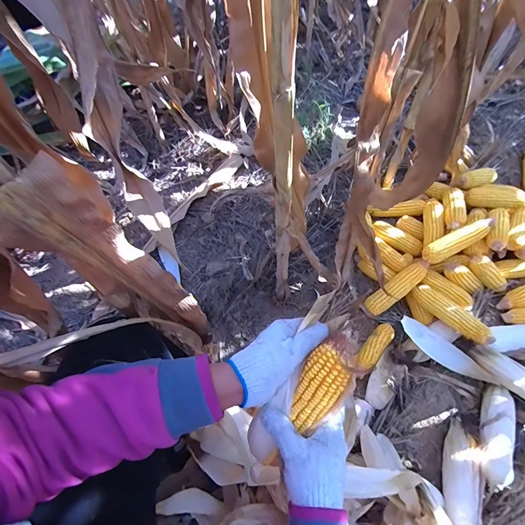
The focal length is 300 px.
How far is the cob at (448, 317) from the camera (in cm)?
79.3
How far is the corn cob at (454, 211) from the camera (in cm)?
90.8
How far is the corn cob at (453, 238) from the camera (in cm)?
84.5
